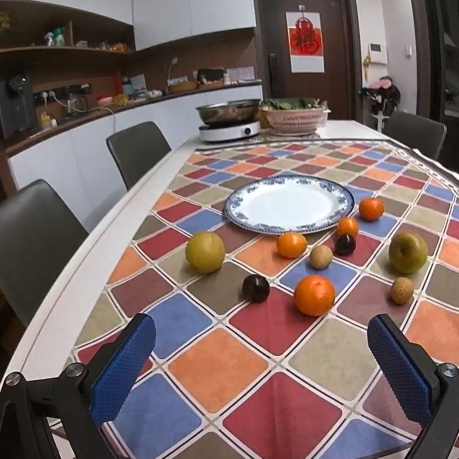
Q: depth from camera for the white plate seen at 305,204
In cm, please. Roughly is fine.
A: Roughly 44 centimeters from the viewpoint.
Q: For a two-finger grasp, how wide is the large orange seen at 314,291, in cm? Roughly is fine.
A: Around 4 centimeters across.
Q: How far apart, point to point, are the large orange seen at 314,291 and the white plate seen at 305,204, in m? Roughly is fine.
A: approx 0.24 meters
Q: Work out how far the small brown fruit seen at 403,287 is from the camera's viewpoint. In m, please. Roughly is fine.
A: Depth: 0.23 meters.
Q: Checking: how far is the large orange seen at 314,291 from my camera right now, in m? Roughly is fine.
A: The large orange seen at 314,291 sits about 0.23 meters away.
